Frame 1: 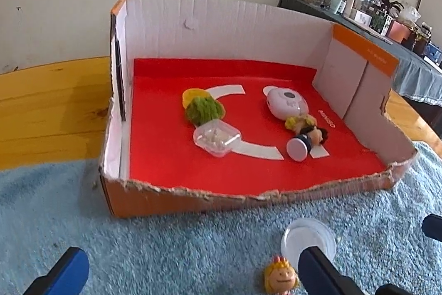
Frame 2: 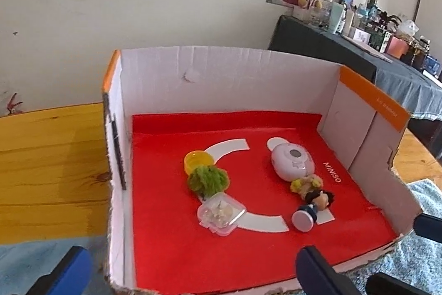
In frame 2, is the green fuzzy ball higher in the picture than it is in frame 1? no
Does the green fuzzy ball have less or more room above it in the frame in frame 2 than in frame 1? more
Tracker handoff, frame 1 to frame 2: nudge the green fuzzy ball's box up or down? down
